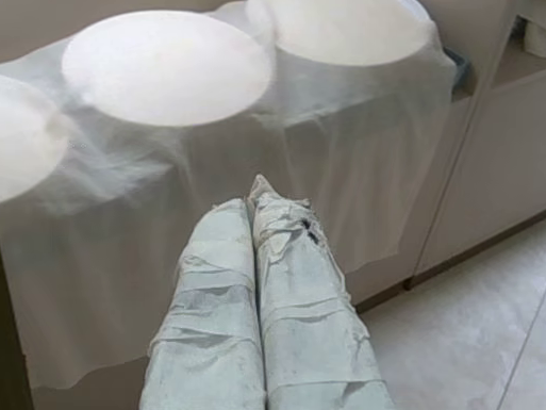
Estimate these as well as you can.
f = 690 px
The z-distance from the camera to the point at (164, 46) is 85.0 centimeters.
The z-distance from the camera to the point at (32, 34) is 91.8 centimeters.
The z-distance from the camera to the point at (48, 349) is 74.2 centimeters.
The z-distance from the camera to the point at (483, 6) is 94.2 centimeters.
